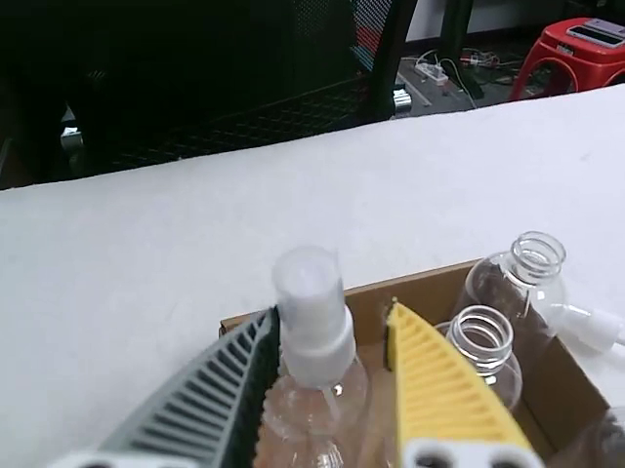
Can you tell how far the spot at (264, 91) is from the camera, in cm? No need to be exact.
57 centimetres
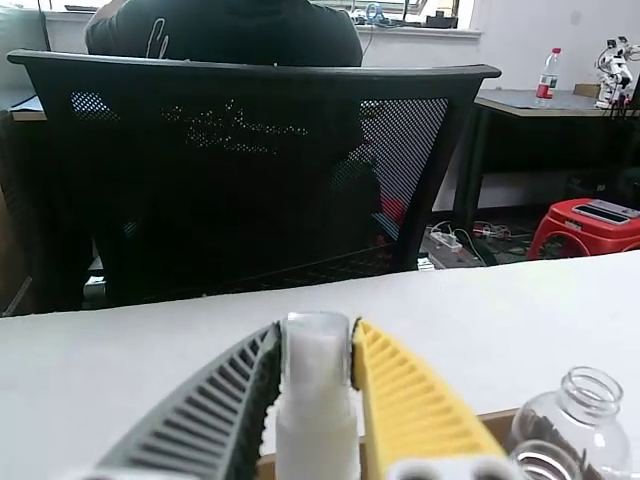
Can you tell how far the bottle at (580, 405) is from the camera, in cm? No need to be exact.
17 centimetres
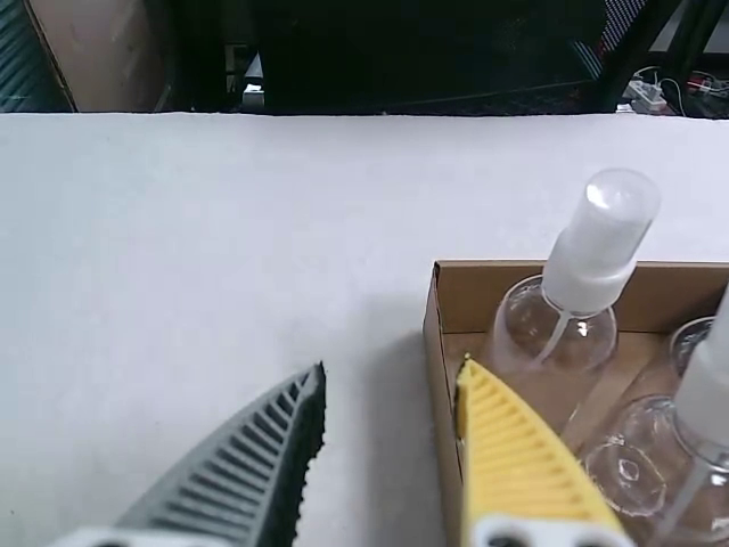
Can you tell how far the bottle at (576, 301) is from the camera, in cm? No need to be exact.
16 centimetres
